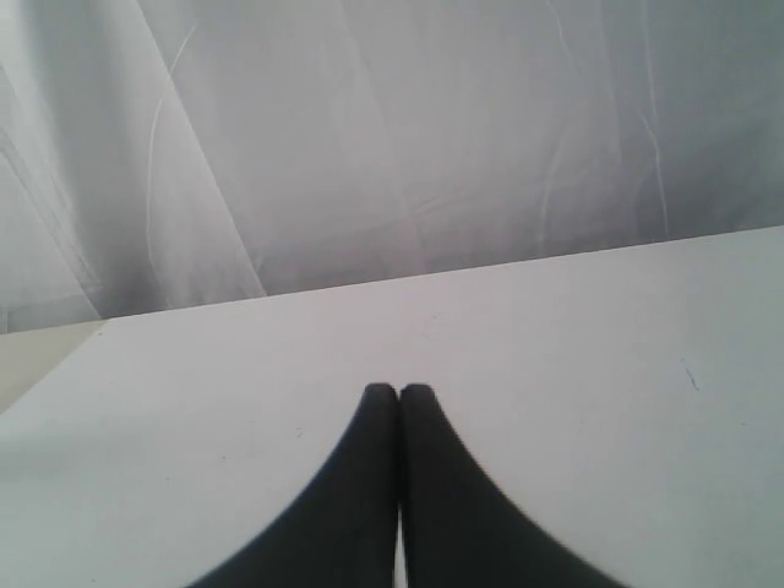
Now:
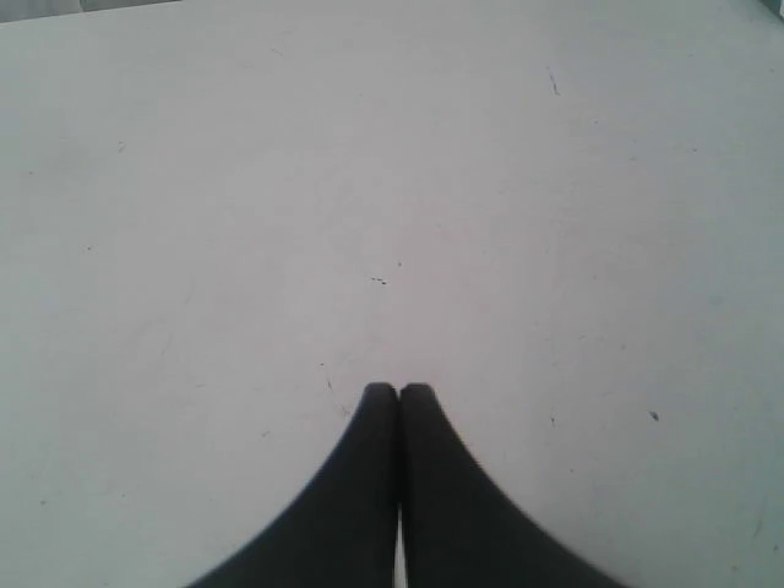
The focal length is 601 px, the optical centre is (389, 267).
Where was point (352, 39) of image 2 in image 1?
[501, 328]
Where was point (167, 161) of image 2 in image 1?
hidden
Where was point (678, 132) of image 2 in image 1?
out of view
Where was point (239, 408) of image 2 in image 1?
out of view
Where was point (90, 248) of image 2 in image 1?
hidden
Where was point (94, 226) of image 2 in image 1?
hidden
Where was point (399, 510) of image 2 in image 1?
on the gripper
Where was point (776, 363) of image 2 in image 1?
out of view
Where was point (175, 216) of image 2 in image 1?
hidden
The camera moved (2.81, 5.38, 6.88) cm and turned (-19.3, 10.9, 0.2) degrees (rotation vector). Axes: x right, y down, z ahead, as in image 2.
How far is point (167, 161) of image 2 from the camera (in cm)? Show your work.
Match in image 1: hidden, so can't triangulate
Depth ≈ 40.4 cm
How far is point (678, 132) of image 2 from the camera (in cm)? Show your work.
Match in image 1: out of view, so can't triangulate
Depth ≈ 37.0 cm
